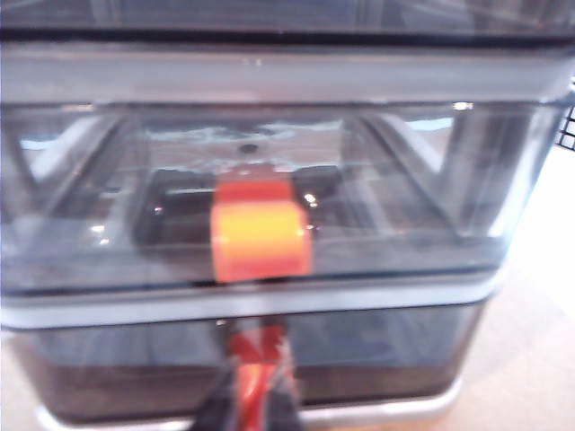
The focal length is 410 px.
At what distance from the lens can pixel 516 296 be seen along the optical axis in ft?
1.031

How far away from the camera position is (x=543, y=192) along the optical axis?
47.3cm

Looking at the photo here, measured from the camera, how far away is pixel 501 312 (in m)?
0.298

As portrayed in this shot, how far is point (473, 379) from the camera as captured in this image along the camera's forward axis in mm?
246

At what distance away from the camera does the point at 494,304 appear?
1.003 feet

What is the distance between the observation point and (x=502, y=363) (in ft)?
0.848
